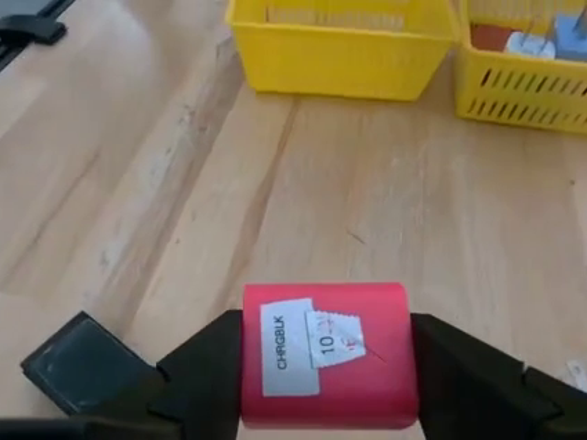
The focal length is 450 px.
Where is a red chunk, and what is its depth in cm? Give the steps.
Position in the image: (326, 352)
Edges: (330, 284), (330, 428)
Apparent size = 428 - 284 = 144 px
Physical size ≈ 3.1 cm
Depth = focal length · physical size / apparent size = 450 · 3.1 / 144 = 9.7 cm
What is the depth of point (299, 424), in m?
0.093
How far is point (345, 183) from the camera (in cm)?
27.9
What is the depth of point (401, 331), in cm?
9.6
